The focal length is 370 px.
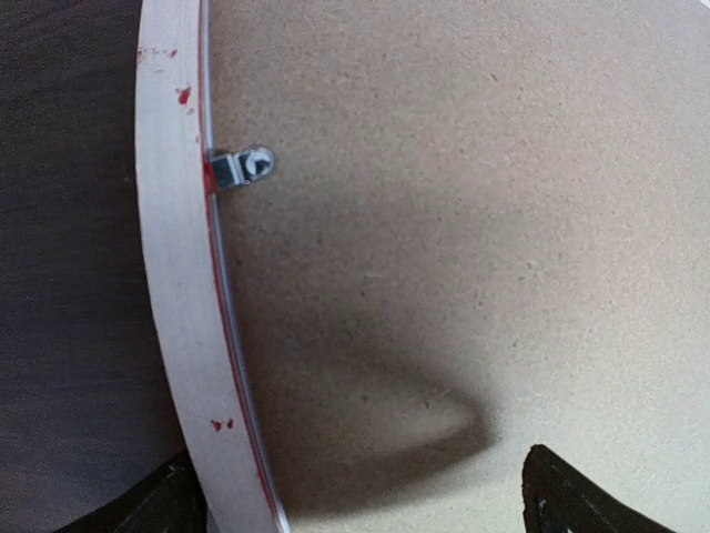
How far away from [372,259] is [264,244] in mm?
28

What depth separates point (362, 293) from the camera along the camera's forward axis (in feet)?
0.316

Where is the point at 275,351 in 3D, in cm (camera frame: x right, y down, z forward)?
(-2.3, 1.9, 9.5)

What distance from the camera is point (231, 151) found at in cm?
8.9

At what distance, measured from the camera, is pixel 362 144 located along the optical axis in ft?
0.304

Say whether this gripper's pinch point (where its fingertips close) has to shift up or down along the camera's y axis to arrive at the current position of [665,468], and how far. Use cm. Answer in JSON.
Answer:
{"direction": "down", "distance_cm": 2.8}

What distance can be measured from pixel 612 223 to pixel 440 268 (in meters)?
0.058

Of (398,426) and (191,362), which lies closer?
(191,362)

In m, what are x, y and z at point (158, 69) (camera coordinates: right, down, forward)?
(-0.051, -0.052, 0.074)

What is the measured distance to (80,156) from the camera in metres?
0.082

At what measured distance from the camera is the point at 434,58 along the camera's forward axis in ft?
0.303

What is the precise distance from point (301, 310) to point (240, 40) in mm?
77

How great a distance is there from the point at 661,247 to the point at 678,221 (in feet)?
0.046

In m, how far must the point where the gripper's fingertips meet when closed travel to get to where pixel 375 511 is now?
0.020

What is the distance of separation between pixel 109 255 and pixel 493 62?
0.401ft

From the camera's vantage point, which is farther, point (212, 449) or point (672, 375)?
point (672, 375)

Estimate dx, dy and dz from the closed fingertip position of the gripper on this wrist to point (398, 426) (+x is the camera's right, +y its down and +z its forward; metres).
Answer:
(0.009, -0.011, 0.007)

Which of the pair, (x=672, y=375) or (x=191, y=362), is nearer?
(x=191, y=362)

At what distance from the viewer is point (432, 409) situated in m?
0.100

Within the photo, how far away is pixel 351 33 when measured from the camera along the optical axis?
90 millimetres

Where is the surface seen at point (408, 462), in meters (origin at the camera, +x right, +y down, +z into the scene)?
(0.013, 0.055, 0.101)

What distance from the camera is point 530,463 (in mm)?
88

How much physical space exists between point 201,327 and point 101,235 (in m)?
0.042

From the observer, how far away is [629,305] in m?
0.100

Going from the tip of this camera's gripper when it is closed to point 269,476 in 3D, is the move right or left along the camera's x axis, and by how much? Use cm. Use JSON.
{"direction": "left", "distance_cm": 2.8}
